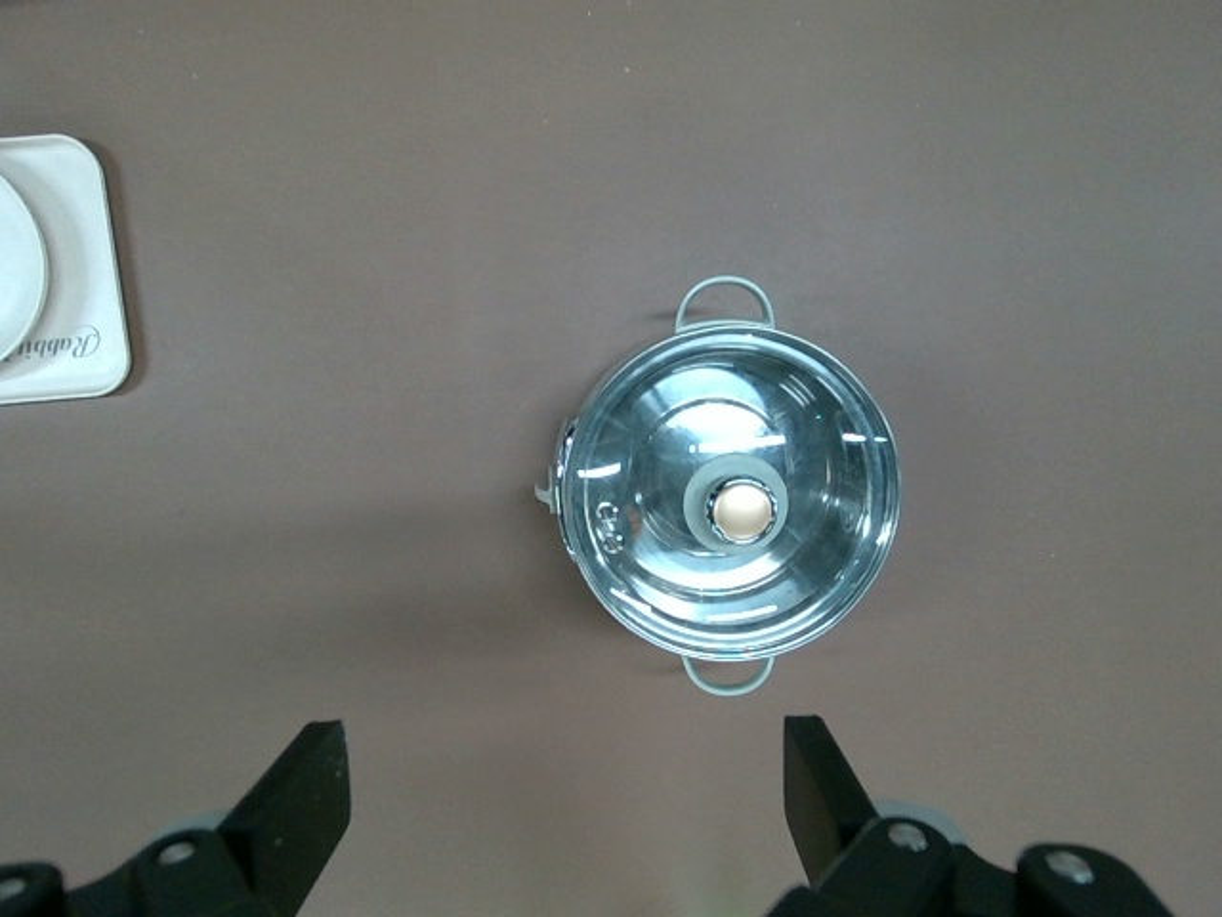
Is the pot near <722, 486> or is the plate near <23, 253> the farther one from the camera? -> the plate
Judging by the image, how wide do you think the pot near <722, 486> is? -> 24.2 centimetres
